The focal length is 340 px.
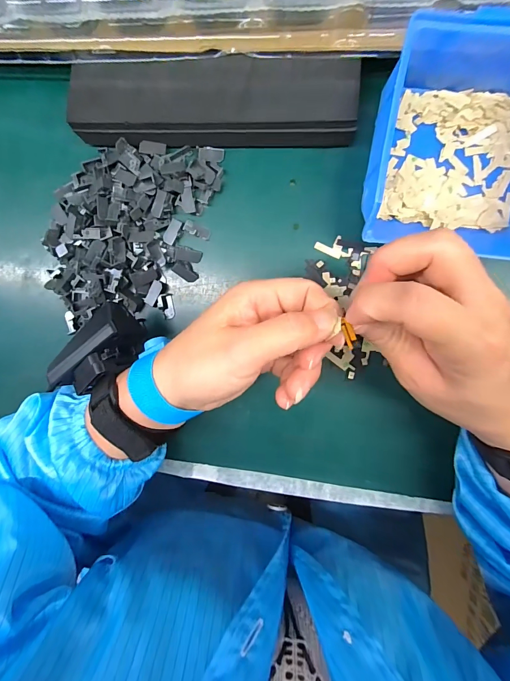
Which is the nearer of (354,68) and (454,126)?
(354,68)

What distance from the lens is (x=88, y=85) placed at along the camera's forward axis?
22.5 cm

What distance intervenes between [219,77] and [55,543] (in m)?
0.339

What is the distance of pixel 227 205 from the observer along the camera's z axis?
27.0 centimetres

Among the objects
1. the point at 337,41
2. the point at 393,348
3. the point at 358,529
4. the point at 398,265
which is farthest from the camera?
the point at 358,529

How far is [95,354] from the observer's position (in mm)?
212

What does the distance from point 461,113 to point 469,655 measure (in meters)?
0.346

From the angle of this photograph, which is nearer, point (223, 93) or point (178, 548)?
point (223, 93)

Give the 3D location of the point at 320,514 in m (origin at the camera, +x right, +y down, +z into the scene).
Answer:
(0.069, 0.194, 0.418)

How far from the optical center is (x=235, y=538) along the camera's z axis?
27.7 centimetres

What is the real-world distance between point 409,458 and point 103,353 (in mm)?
247

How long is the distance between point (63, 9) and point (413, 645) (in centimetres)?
45.4

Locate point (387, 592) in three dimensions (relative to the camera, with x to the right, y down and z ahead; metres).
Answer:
(0.081, 0.157, 0.243)

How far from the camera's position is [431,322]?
15.2 centimetres

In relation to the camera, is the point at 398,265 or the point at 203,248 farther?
the point at 203,248

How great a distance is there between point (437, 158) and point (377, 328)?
0.543 feet

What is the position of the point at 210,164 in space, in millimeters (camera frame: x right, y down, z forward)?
(-38, -145, 255)

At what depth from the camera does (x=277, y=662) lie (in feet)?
0.668

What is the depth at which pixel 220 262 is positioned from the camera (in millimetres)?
277

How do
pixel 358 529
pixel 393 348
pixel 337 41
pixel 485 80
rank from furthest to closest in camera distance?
pixel 358 529
pixel 485 80
pixel 337 41
pixel 393 348

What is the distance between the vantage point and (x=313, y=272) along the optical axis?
0.275 metres

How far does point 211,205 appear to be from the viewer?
271 mm

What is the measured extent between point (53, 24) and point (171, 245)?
0.570 feet
